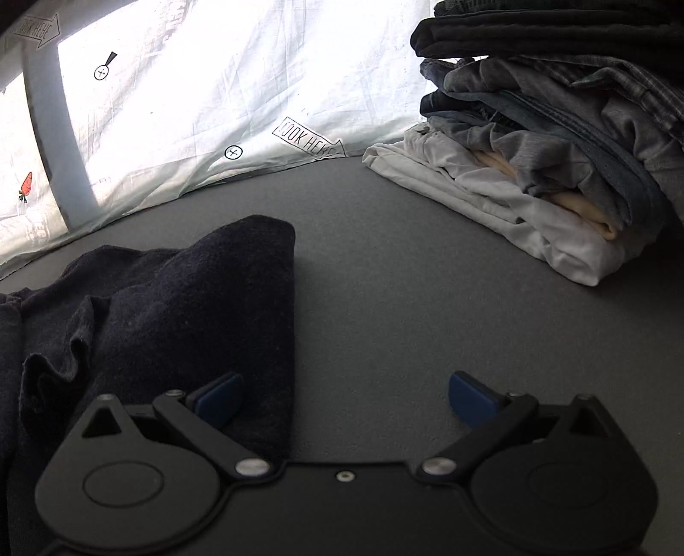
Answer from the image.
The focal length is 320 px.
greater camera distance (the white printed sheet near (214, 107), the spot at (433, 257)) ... the white printed sheet near (214, 107)
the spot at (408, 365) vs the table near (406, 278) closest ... the spot at (408, 365)
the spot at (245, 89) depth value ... 40 centimeters
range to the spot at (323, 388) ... 16 centimeters
